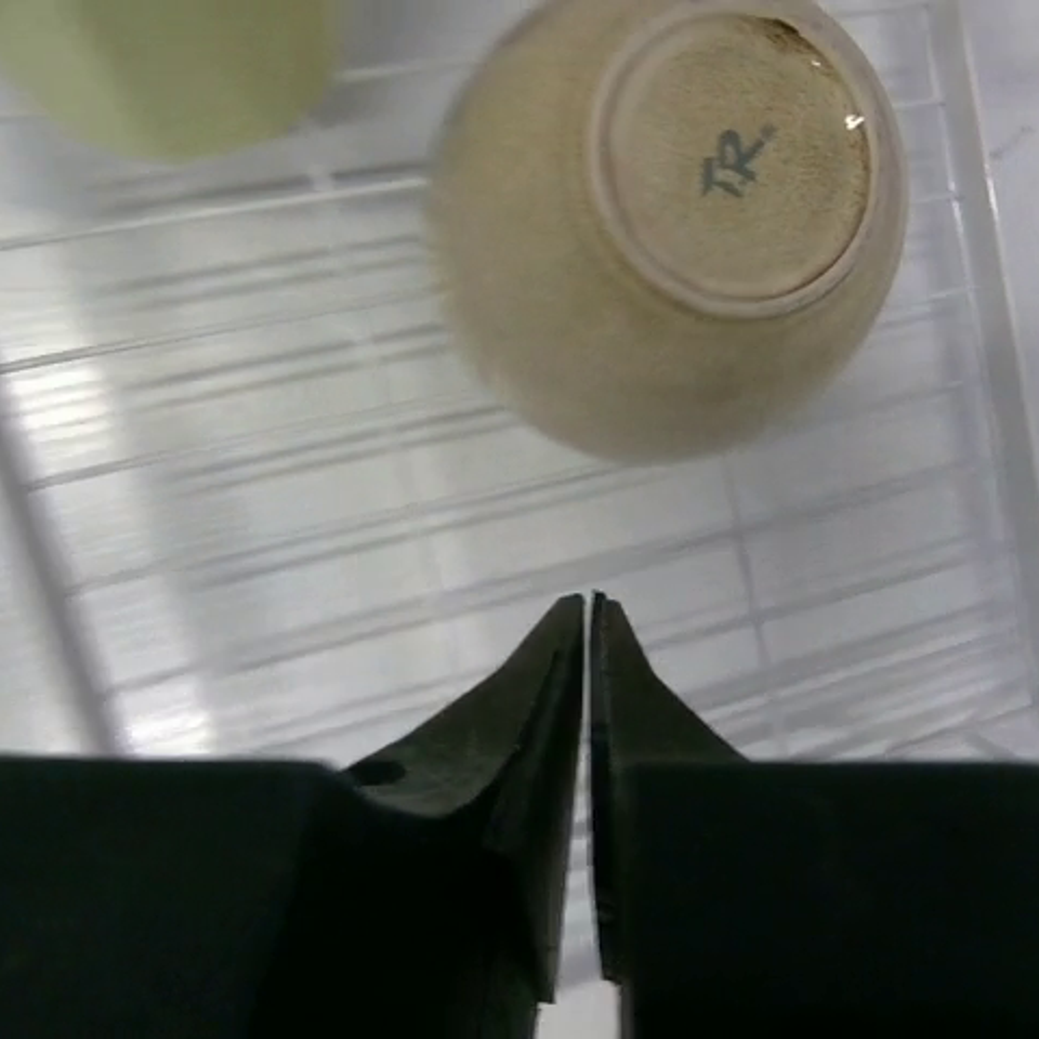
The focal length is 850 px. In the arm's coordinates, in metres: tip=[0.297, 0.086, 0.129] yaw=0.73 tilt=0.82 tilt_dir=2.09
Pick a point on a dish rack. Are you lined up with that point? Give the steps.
Dish rack: pixel (226, 518)
Where the gripper would land, going straight down: (523, 542)
Gap right in the picture ~ -0.086 m
Gap up in the picture ~ 0.010 m
Picture right, in the arm's axes = (cos(yaw), sin(yaw)) = (cos(0.73), sin(0.73)) = (0.745, 0.667)
Picture up, in the arm's axes = (-sin(yaw), cos(yaw)) = (-0.667, 0.745)
Move = gap right * picture right + gap up * picture up = -0.086 * (0.745, 0.667) + 0.010 * (-0.667, 0.745) = (-0.071, -0.050) m
New position = tip + move = (0.297, 0.086) + (-0.071, -0.050) = (0.226, 0.036) m
Distance to move = sqrt((-0.071)**2 + (-0.050)**2) = 0.087 m
Lined up (within 0.02 m)? 0.087 >= 0.02, so no
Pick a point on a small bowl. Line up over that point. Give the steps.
Small bowl: pixel (669, 206)
Where the gripper would land, going straight down: (523, 542)
Gap right in the picture ~ 0.019 m
Gap up in the picture ~ 0.075 m
Picture right, in the arm's axes = (cos(yaw), sin(yaw)) = (cos(0.73), sin(0.73)) = (0.745, 0.667)
Picture up, in the arm's axes = (-sin(yaw), cos(yaw)) = (-0.667, 0.745)
Move = gap right * picture right + gap up * picture up = 0.019 * (0.745, 0.667) + 0.075 * (-0.667, 0.745) = (-0.036, 0.069) m
New position = tip + move = (0.297, 0.086) + (-0.036, 0.069) = (0.261, 0.155) m
Distance to move = sqrt((-0.036)**2 + 0.069**2) = 0.078 m
Already lined up (within 0.02 m)? 0.078 >= 0.02, so no
